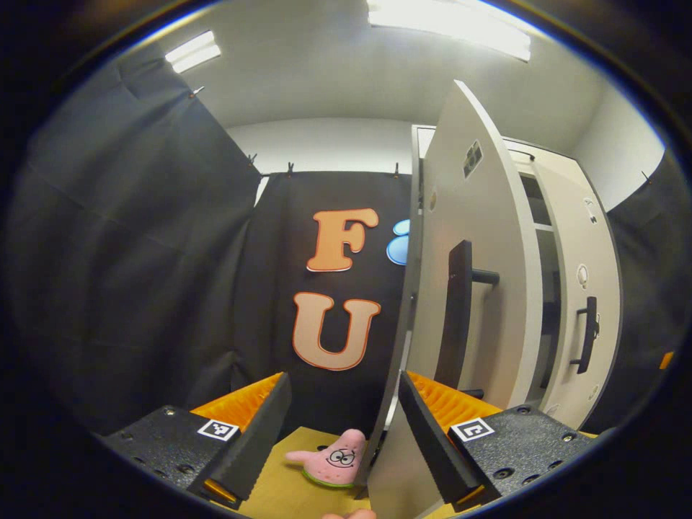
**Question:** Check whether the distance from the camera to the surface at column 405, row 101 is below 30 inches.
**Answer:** no

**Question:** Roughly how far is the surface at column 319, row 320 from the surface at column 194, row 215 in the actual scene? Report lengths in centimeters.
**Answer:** 59.7 centimeters

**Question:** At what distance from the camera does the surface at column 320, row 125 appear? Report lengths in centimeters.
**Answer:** 134.9 centimeters

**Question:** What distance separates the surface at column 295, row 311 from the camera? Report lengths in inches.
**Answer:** 32.4 inches

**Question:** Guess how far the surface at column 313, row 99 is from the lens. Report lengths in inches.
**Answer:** 52.2 inches

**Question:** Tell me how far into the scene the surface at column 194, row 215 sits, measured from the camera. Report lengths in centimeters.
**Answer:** 61.8 centimeters

